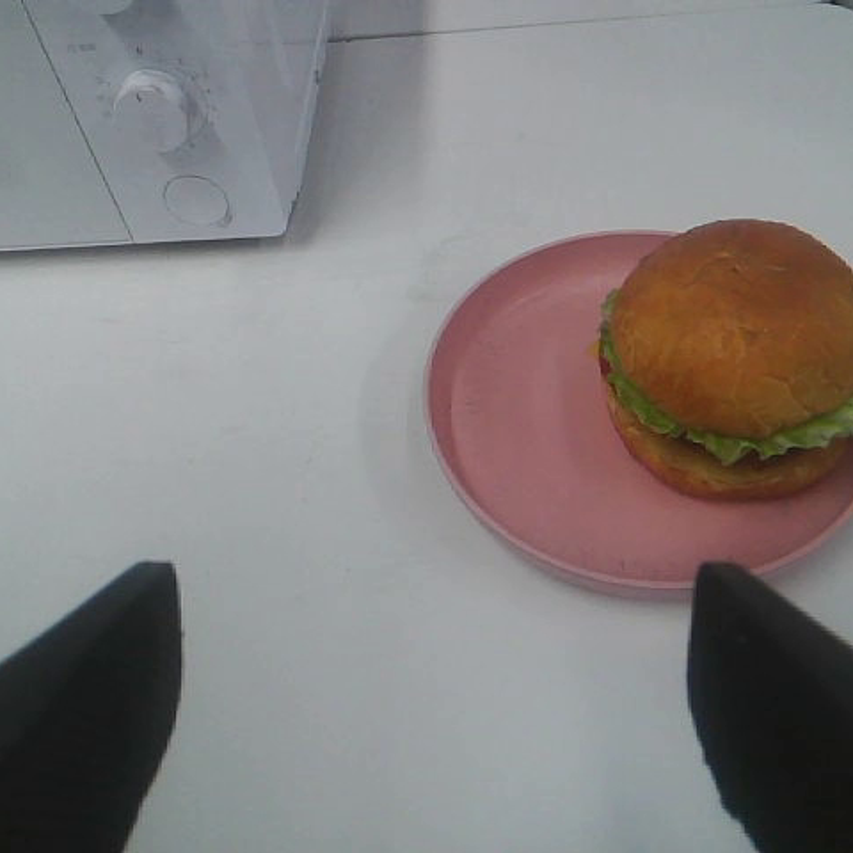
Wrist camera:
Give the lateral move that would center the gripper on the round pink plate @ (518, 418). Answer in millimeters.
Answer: I'd say 47 millimeters to the right.
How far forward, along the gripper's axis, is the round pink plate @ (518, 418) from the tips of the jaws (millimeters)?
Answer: 303 millimeters along the approach axis.
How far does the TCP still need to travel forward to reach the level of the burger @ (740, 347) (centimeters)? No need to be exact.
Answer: 22 centimeters ahead.
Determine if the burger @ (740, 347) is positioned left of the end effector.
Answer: No
